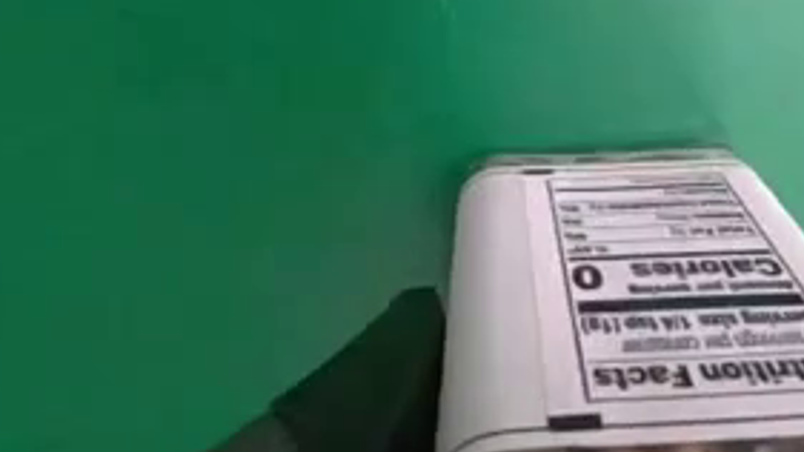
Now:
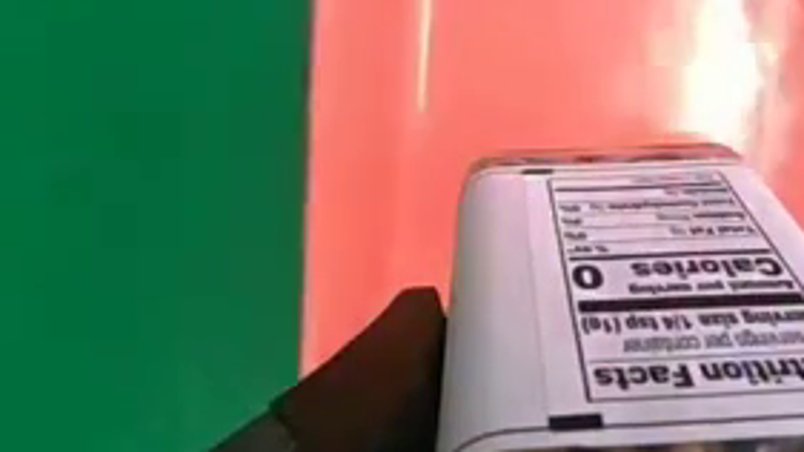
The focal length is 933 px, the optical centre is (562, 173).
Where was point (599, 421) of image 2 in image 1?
moved
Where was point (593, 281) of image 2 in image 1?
moved
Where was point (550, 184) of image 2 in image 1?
moved
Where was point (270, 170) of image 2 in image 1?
out of view
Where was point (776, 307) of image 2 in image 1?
on the gripper
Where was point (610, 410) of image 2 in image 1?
moved
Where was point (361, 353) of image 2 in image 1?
on the gripper
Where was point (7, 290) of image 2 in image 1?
out of view
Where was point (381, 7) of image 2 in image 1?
out of view
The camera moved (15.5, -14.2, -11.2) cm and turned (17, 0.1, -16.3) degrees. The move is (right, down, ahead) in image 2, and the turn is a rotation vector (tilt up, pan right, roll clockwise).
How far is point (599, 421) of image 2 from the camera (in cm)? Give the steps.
In image 1: it moved, so can't triangulate
Depth by eye ≈ 7.0 cm
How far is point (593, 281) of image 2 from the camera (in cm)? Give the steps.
In image 1: it moved, so can't triangulate
Depth by eye ≈ 9.1 cm
